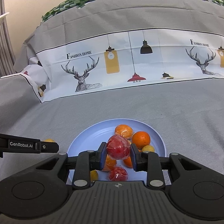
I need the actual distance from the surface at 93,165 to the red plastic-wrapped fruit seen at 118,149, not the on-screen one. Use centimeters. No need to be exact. 4 cm.
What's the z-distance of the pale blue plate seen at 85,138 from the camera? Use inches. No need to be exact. 12 in.
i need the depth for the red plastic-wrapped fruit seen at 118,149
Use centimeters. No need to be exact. 13 cm.
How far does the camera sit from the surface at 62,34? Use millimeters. 549 mm.
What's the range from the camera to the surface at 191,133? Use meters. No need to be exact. 0.26 m.
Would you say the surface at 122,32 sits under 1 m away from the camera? Yes.
